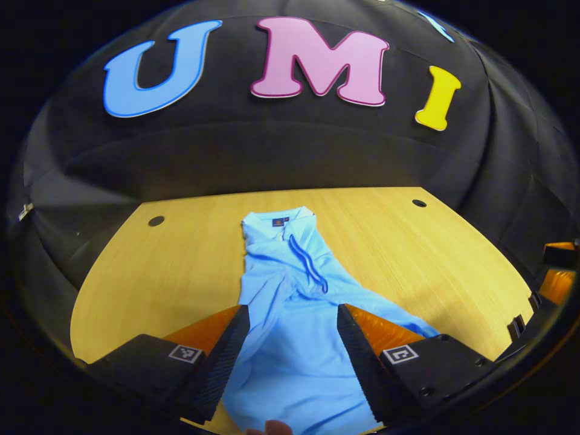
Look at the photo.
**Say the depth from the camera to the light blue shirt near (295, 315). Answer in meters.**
approximately 0.230 m

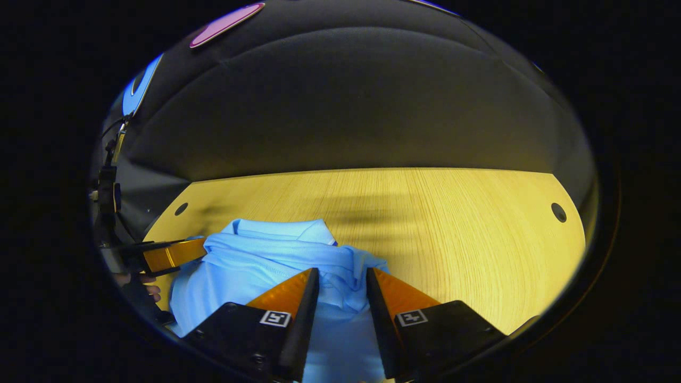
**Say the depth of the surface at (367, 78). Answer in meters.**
approximately 0.144 m

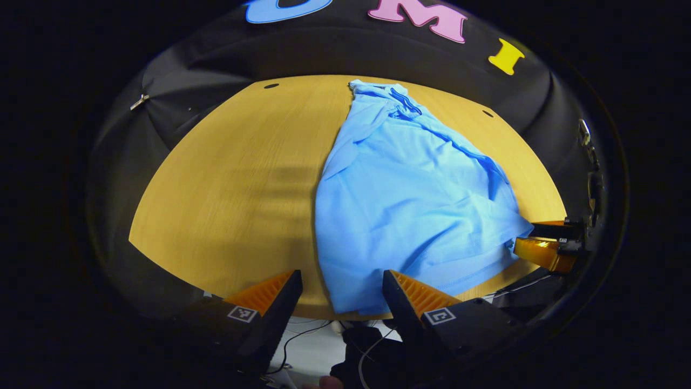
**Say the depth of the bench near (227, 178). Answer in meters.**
approximately 0.195 m

